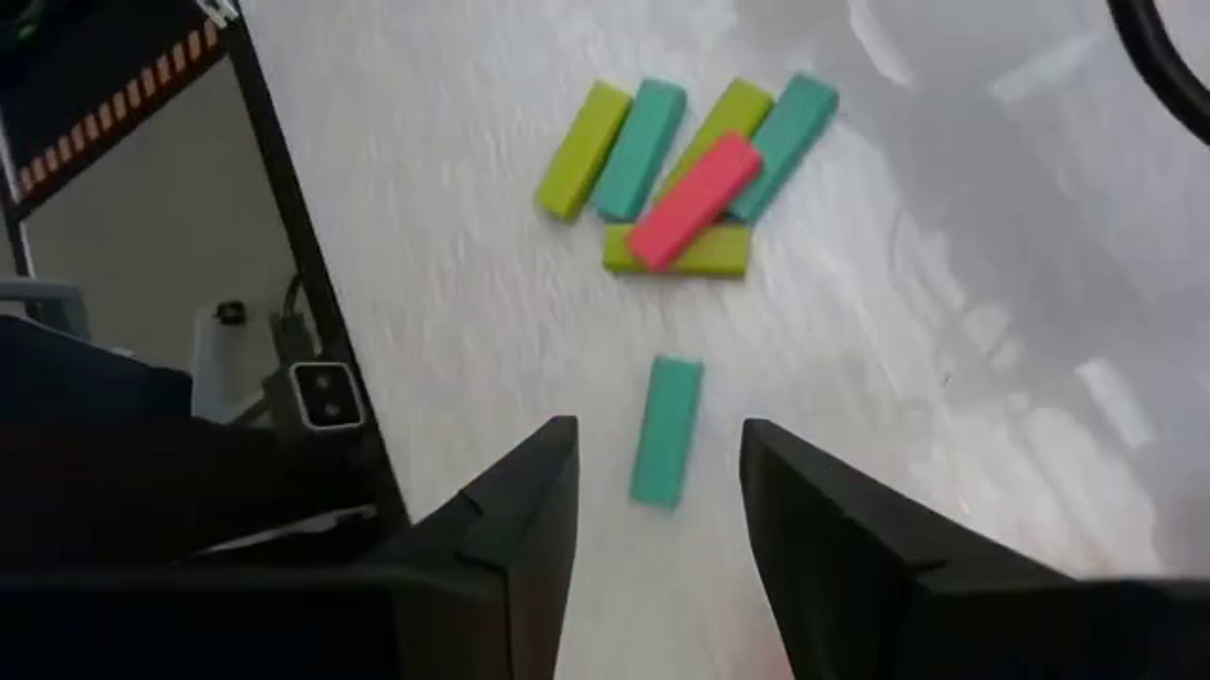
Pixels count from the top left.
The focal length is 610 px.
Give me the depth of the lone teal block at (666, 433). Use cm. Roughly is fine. Close to 32 centimetres.
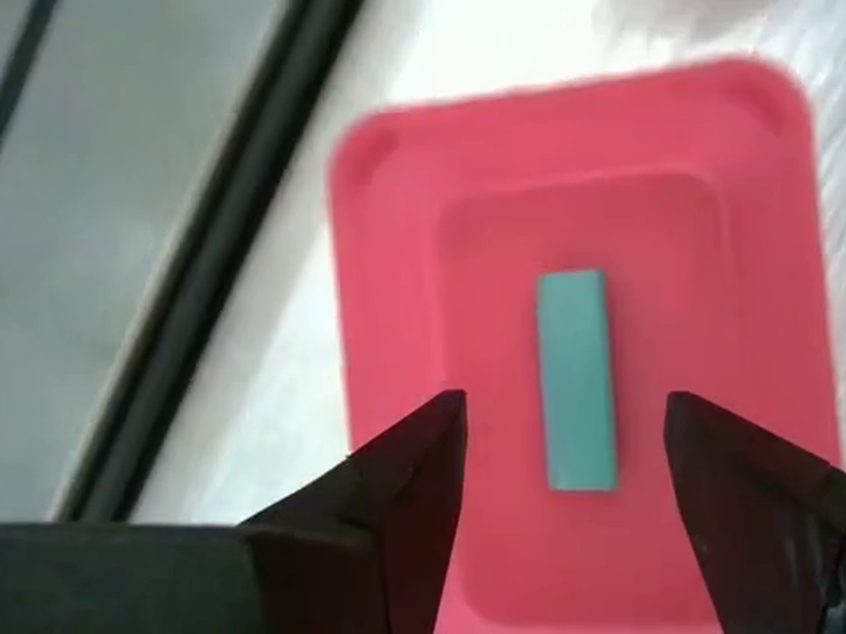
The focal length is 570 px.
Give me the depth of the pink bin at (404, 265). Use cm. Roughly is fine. Close to 21 centimetres.
